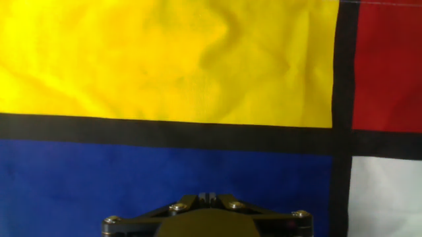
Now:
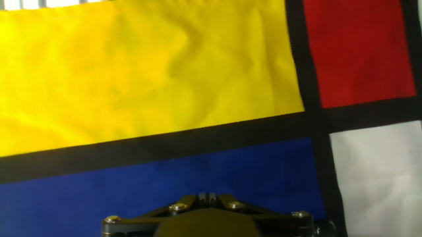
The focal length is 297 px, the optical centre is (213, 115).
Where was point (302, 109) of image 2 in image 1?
[330, 126]
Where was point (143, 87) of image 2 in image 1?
[172, 71]
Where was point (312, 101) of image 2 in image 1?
[342, 120]
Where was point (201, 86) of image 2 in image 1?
[231, 82]
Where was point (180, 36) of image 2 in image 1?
[220, 27]
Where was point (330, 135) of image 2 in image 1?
[353, 157]
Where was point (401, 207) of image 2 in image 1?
out of view
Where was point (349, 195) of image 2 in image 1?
[357, 221]
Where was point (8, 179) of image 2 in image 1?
[26, 137]
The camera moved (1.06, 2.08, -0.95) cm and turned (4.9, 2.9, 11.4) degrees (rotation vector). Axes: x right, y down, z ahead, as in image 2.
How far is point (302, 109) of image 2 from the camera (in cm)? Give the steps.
Match in image 1: (330, 126)
Lens distortion: small
Without the rotation = (330, 126) rotated by (-4.9, -2.9, -11.4) degrees = (316, 129)
Disparity in y = 129 - 109 = 20 px
Pixels from centre = 129 - 115 = 14 px
Depth = (focal length * move down - pixels from centre * move ahead) / disparity = (297 * 2.08 - 14 * (-0.95)) / 20 = (617.76 - (-13.3)) / 20 = 631.06 / 20 = 31.6 cm
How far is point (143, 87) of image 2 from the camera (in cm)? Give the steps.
Match in image 1: (172, 71)
Lens distortion: small
Without the rotation = (172, 71) rotated by (-4.9, -2.9, -11.4) degrees = (152, 107)
Disparity in y = 107 - 87 = 20 px
Pixels from centre = 107 - 115 = -8 px
Depth = (focal length * move down - pixels from centre * move ahead) / disparity = (297 * 2.08 - (-8) * (-0.95)) / 20 = (617.76 - 7.6) / 20 = 610.16 / 20 = 30.5 cm
